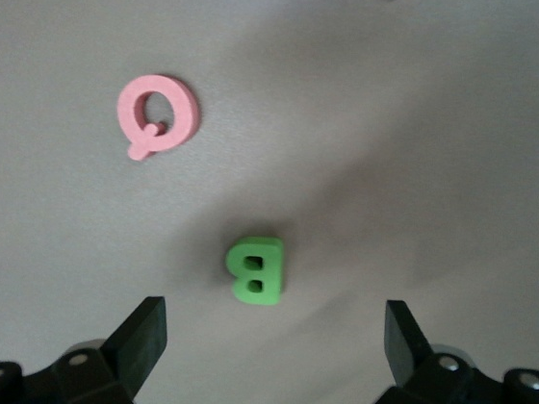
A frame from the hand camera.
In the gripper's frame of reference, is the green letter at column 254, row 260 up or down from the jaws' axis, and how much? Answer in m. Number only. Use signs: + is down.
-0.021
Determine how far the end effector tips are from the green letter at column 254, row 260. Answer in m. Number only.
0.029
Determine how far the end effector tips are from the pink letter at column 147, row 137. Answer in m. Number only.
0.097
